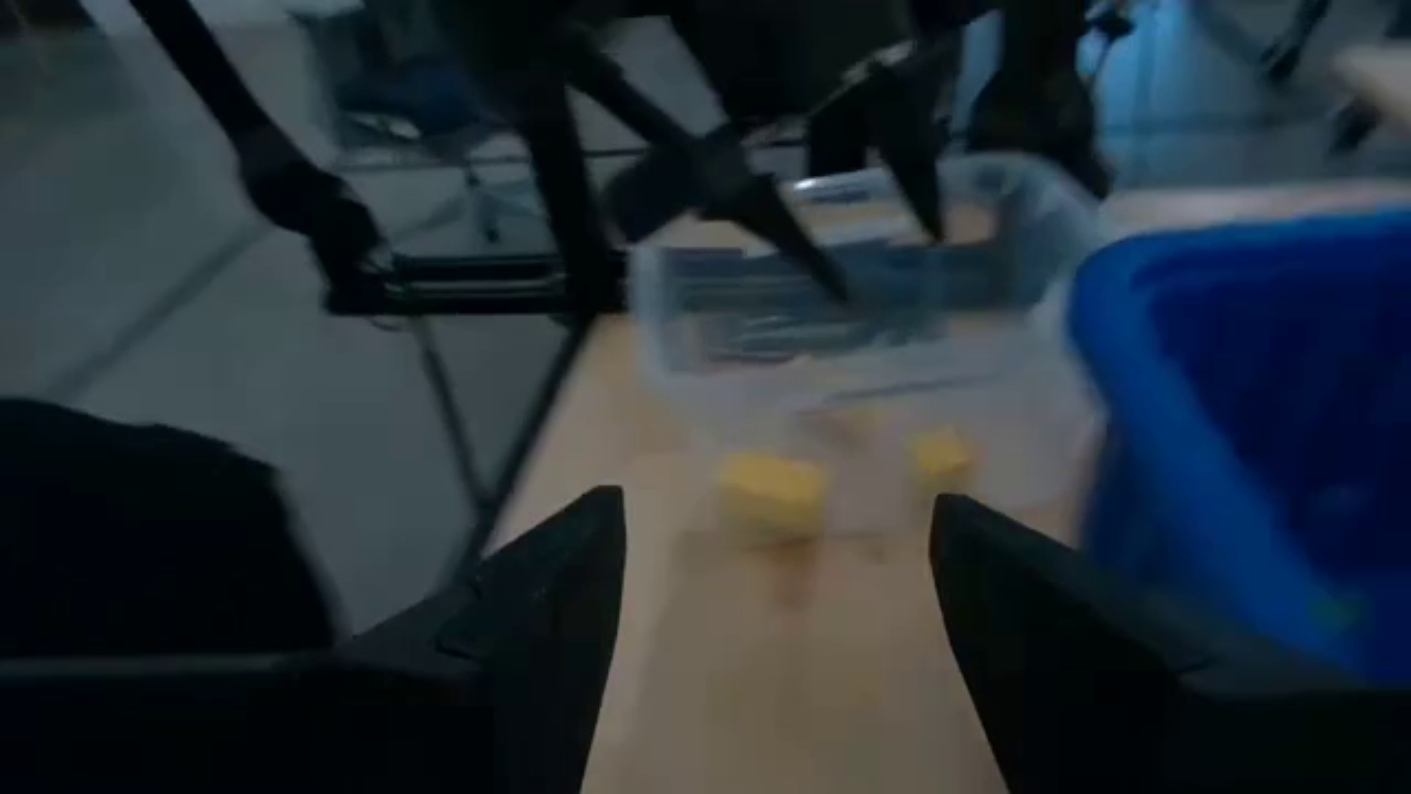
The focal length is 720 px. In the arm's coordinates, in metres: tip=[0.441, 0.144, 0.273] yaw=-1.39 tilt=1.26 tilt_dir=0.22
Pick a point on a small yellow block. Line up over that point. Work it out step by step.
Small yellow block: pixel (772, 486)
Where the gripper would land: below the image
Gap right in the image: about -0.006 m
Gap up in the image: about 0.228 m
Image right, in the arm's axes = (cos(yaw), sin(yaw)) = (cos(-1.39), sin(-1.39)) = (0.180, -0.984)
Image up, in the arm's axes = (-sin(yaw), cos(yaw)) = (0.984, 0.180)
Move = gap right * image right + gap up * image up = -0.006 * (0.180, -0.984) + 0.228 * (0.984, 0.180) = (0.223, 0.047) m
New position = tip + move = (0.441, 0.144) + (0.223, 0.047) = (0.664, 0.191) m
Length of the move = sqrt(0.223^2 + 0.047^2) = 0.228 m
Lined up already (within 0.02 m)? 0.228 >= 0.02, so no
